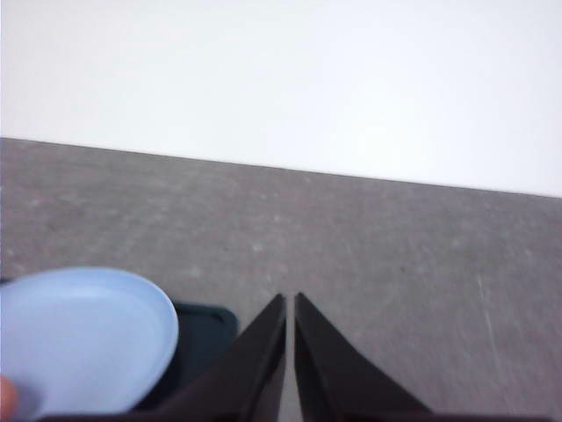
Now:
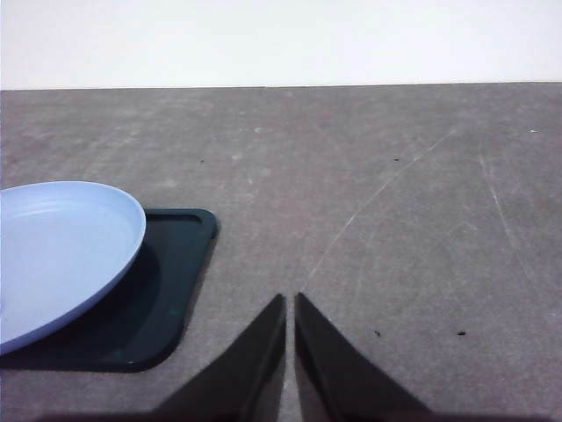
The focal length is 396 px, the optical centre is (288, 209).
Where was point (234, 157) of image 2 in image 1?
[254, 248]
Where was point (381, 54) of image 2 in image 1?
[395, 155]
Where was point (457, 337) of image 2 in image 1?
out of view
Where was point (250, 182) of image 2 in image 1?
[269, 279]
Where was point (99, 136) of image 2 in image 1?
[132, 209]
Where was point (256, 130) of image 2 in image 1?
[276, 219]
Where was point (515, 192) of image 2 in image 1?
[508, 321]
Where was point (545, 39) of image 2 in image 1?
[546, 159]
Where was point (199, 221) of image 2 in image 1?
[221, 321]
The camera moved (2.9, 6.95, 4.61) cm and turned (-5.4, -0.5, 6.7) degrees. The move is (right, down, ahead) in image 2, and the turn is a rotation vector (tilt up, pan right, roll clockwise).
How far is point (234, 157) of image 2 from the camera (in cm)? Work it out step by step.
Same point in image 1: (254, 248)
Lens distortion: small
Without the rotation = (254, 248) rotated by (5.4, 0.5, -6.7) degrees = (260, 214)
Parallax in y = 214 − 157 = 57 px
Pixels from centre = 214 − 209 = 5 px
Depth = (focal length × move down − pixels from centre × move ahead) ÷ parallax = (396 × 6.95 − 5 × 4.61) ÷ 57 = (2752.2 − 23.05) ÷ 57 = 2729.15 ÷ 57 = 47.9 cm
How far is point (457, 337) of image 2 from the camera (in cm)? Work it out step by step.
Same point in image 1: out of view, so can't triangulate
Depth ≈ 25.5 cm
